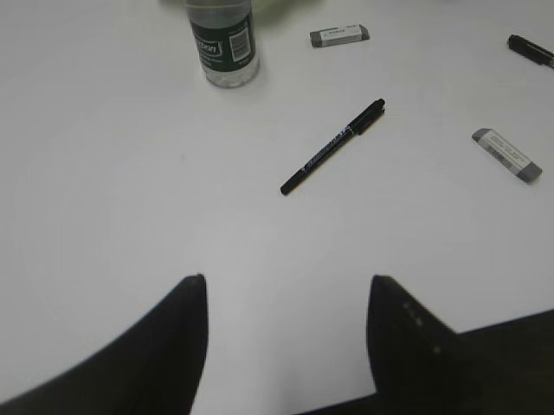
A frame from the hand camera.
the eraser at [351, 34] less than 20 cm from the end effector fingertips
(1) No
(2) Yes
1
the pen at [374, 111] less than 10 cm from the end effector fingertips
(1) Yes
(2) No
2
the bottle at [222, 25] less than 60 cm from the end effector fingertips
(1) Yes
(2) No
1
